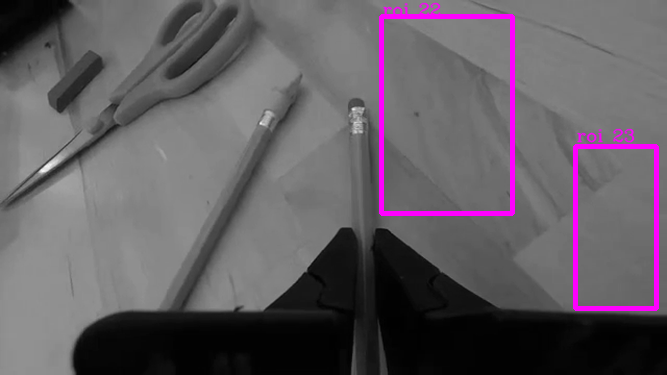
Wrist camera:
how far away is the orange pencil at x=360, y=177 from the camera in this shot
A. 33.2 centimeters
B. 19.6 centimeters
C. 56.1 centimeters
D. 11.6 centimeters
D
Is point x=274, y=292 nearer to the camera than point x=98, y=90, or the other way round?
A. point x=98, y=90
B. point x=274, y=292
B
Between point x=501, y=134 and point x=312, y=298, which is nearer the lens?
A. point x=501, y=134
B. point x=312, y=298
B
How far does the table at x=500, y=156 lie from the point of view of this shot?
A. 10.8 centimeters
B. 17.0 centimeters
A
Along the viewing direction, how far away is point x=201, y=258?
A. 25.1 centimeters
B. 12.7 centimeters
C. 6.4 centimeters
B
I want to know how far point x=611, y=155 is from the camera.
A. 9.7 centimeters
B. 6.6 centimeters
A
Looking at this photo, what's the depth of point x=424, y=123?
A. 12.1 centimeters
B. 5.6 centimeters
A
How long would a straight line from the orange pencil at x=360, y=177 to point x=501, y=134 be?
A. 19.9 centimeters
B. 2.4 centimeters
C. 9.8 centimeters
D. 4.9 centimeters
D
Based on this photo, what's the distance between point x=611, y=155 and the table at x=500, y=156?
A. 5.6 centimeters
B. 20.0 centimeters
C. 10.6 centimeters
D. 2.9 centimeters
D
